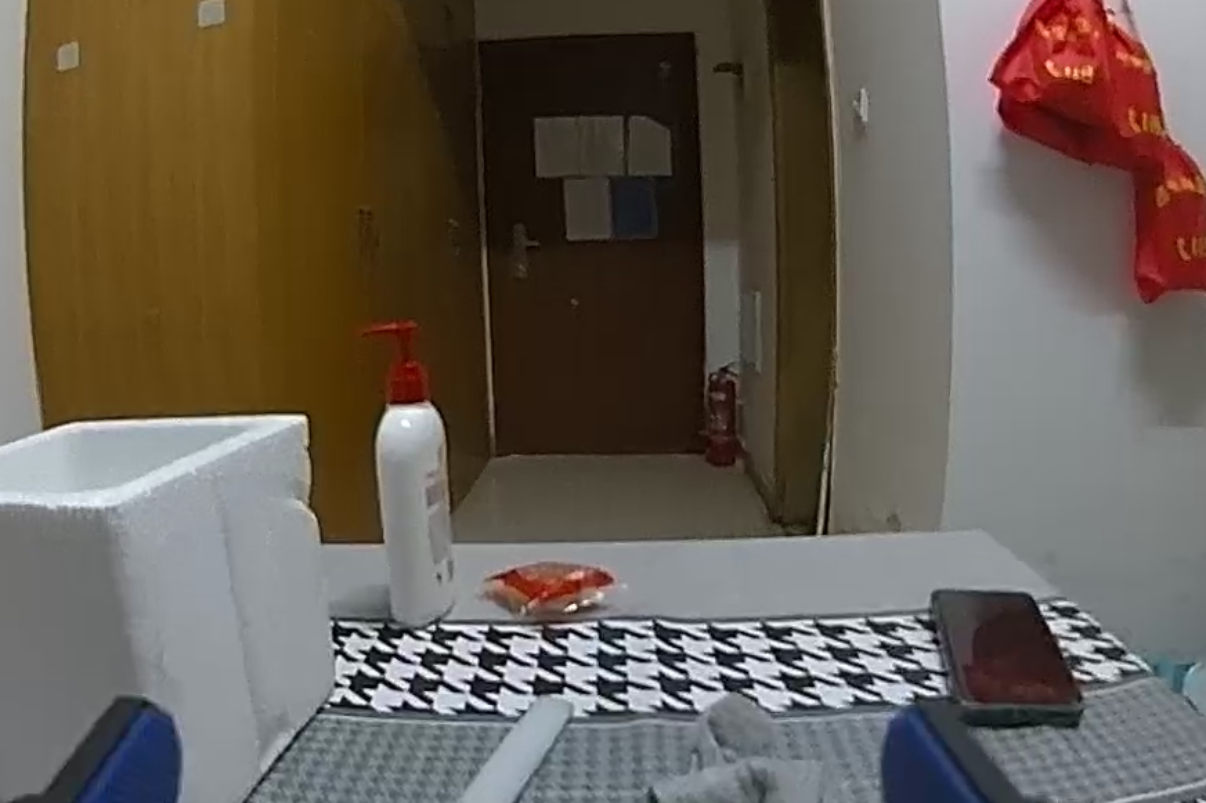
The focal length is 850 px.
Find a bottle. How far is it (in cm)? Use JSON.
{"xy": [407, 441], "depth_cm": 53.2}
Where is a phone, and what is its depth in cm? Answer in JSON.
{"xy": [999, 647], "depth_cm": 44.2}
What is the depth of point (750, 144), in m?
3.178
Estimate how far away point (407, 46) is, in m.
2.559
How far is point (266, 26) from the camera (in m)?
1.480
